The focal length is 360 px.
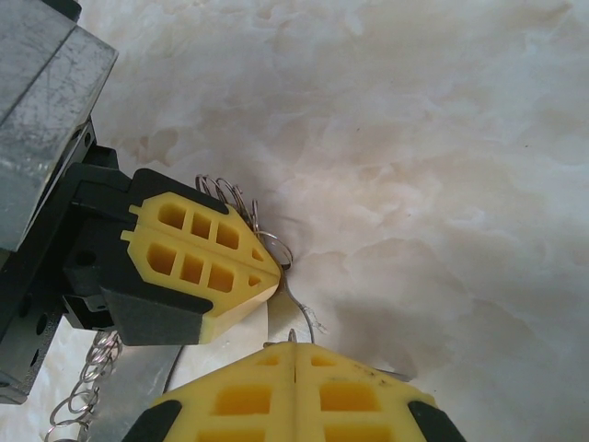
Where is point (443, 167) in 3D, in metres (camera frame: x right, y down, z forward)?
(0.059, -0.023, 0.144)

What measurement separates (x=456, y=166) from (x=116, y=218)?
0.128 metres

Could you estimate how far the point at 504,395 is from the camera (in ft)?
0.374

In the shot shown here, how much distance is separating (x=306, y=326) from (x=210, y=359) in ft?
0.176

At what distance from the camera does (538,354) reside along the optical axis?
0.113 m

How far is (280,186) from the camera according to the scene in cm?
18.2

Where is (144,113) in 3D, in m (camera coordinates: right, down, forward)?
(-0.109, -0.081, 0.261)

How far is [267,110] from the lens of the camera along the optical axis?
0.201m

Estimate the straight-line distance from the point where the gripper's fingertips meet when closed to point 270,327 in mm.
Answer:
71

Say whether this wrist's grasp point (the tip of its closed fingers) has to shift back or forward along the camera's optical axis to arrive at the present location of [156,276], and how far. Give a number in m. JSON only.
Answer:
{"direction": "forward", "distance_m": 0.027}

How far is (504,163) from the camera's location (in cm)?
13.3

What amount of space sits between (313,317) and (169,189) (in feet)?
0.258

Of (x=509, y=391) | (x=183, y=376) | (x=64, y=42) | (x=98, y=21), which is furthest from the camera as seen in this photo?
(x=98, y=21)

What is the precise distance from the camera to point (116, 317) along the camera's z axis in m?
0.124

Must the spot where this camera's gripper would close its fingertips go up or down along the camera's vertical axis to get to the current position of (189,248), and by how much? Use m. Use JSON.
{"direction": "up", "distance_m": 0.027}

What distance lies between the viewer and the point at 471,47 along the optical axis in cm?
15.2

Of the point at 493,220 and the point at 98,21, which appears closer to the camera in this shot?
the point at 493,220

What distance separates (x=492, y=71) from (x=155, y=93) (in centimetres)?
21.9

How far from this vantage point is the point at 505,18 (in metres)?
0.148

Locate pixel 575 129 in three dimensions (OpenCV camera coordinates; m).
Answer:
(0.098, -0.033, 0.125)

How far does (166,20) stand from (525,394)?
0.326 m

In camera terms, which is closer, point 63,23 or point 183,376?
point 63,23

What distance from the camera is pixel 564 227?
0.119 meters

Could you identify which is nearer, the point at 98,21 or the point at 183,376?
the point at 183,376

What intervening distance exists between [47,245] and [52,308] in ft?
0.081

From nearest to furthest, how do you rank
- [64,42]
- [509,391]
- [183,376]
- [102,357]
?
1. [64,42]
2. [509,391]
3. [183,376]
4. [102,357]

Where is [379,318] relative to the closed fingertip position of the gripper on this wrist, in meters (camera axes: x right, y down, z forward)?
(0.032, 0.001, 0.047)
